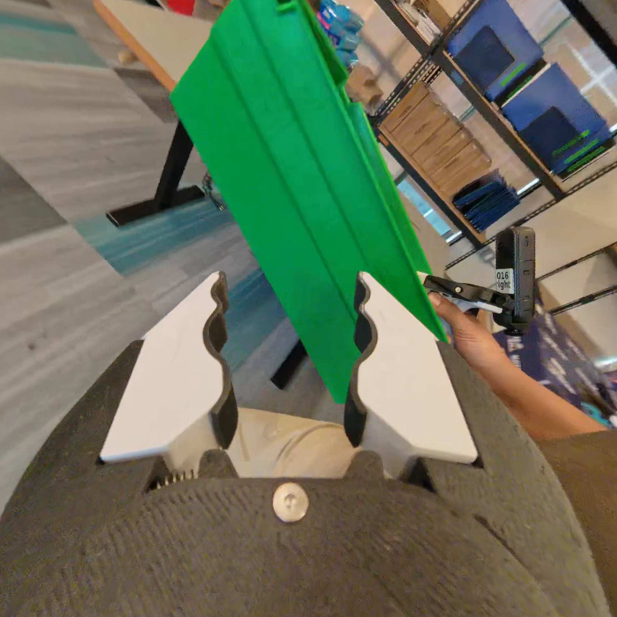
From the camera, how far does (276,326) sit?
1.570 meters

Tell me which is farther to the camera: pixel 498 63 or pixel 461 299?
pixel 498 63

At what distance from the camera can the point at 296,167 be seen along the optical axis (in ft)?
0.588

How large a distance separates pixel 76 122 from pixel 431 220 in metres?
2.898

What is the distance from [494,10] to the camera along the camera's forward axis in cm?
163.3

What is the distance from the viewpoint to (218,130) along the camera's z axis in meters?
0.190

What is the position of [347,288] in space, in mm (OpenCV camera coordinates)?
(26, -14, 198)

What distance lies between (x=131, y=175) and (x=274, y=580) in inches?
72.16

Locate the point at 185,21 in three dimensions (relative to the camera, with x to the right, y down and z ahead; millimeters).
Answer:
(-383, -895, 877)

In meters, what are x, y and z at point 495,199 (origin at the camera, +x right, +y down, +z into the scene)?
(1.315, -0.773, 2.117)

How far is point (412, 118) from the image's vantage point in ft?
6.948

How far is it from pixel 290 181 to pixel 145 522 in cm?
17.9

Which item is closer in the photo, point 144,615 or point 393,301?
point 144,615

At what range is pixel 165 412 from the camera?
6.8cm

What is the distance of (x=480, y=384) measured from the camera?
0.079 m

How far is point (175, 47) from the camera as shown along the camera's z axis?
30.52 inches

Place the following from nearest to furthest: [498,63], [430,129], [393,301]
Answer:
[393,301] → [498,63] → [430,129]

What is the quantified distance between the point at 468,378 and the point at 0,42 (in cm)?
241.4

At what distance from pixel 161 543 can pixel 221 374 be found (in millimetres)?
38

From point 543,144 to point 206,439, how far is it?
2.512 meters

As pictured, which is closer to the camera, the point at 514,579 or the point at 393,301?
the point at 514,579

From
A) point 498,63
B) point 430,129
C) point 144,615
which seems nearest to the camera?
point 144,615

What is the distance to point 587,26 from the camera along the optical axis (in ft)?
6.148
